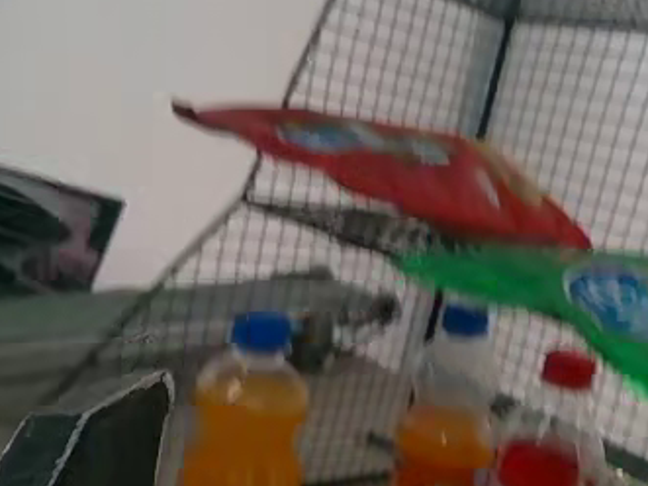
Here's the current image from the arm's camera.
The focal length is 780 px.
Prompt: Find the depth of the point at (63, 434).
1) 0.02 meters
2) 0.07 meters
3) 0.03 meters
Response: 2)

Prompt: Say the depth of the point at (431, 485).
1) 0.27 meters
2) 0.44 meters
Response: 2)

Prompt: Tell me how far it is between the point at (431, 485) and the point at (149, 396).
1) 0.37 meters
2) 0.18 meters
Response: 1)

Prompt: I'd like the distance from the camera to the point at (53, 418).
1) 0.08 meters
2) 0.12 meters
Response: 1)

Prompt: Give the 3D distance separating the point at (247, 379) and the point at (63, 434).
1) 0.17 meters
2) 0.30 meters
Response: 2)

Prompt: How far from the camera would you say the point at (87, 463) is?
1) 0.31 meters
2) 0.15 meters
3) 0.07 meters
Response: 3)

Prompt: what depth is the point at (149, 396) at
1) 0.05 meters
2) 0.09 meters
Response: 2)

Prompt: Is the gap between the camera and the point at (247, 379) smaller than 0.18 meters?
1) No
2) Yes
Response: 1)

